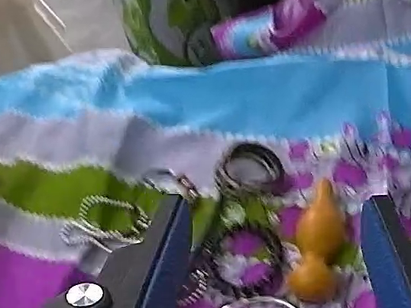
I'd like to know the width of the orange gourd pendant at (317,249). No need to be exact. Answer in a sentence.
For the orange gourd pendant at (317,249), the width is 3 centimeters.

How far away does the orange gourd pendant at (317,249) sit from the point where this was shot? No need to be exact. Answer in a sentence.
The orange gourd pendant at (317,249) has a depth from the camera of 26 centimeters.

